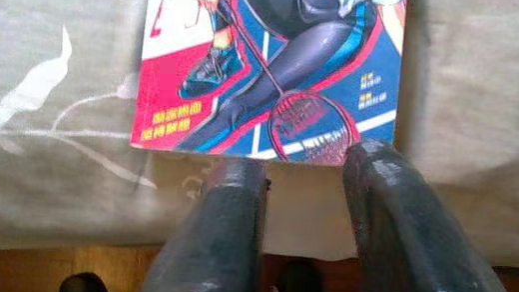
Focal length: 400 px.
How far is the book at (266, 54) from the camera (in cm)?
22.2
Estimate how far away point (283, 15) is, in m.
0.215
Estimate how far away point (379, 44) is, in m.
0.208
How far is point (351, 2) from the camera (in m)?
0.211
